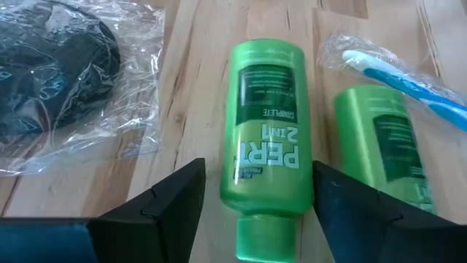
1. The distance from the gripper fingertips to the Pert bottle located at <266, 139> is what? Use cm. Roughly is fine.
around 2 centimeters
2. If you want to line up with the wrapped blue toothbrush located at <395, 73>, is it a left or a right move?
right
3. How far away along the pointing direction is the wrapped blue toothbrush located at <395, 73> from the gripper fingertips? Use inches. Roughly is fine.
around 2 inches
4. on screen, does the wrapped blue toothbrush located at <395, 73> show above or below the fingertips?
above
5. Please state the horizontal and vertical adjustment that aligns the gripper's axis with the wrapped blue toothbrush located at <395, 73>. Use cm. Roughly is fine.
right: 9 centimeters, up: 4 centimeters
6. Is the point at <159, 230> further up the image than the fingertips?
no
